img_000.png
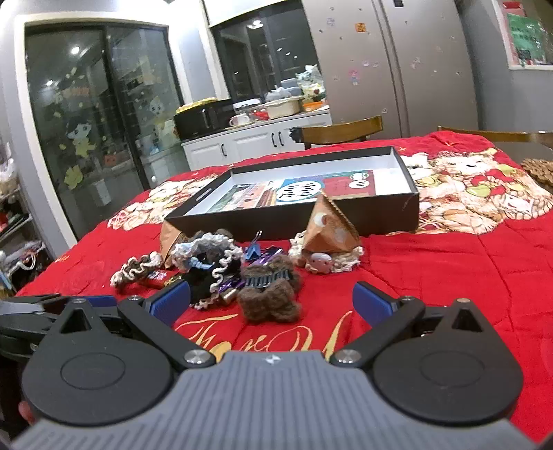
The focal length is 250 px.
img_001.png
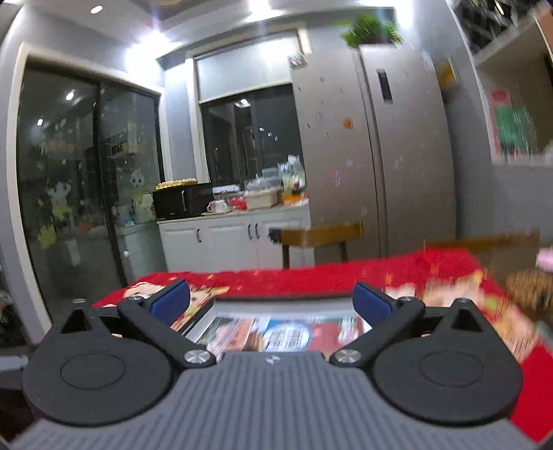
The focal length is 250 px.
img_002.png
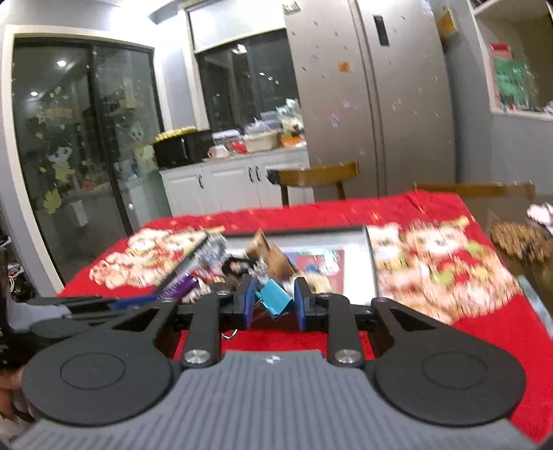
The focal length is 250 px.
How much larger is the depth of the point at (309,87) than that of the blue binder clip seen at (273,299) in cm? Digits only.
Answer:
118.7
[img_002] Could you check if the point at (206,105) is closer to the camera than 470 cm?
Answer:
Yes
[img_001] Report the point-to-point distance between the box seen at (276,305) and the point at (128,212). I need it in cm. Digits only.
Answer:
203.1
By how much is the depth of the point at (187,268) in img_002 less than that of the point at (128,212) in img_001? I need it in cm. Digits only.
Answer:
156.4
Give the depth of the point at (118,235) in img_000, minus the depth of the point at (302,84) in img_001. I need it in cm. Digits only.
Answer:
-92.8
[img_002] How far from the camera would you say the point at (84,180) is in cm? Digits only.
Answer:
151.7
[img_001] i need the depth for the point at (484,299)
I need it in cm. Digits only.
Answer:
32.7
